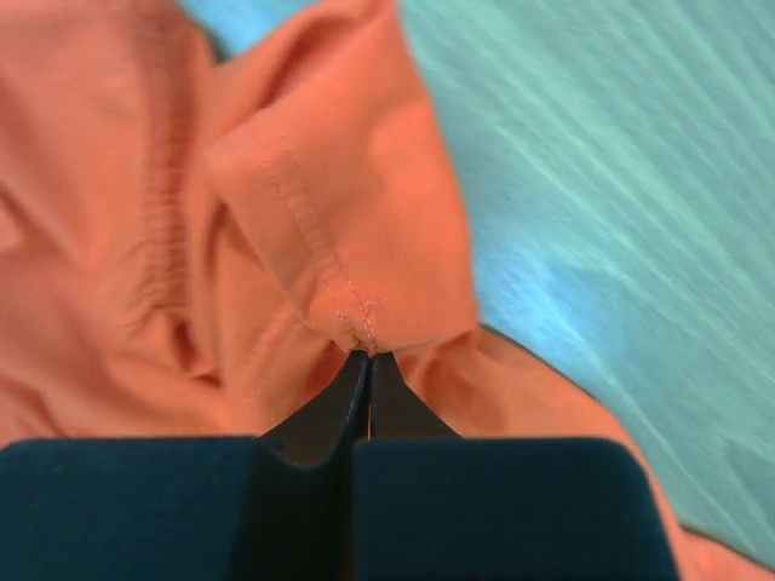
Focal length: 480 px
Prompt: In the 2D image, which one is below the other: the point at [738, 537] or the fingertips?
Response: The point at [738, 537].

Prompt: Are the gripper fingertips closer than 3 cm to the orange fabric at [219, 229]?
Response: No.

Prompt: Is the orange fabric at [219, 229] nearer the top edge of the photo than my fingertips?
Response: Yes.

